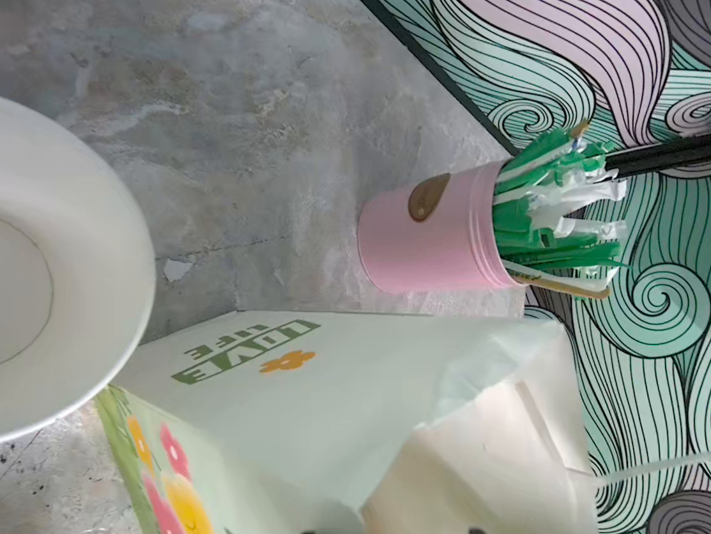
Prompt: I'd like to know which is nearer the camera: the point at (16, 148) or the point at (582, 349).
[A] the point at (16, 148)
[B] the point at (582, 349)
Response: A

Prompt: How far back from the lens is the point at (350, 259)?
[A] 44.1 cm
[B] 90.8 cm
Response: A

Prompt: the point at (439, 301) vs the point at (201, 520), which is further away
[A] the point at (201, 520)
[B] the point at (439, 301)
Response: B

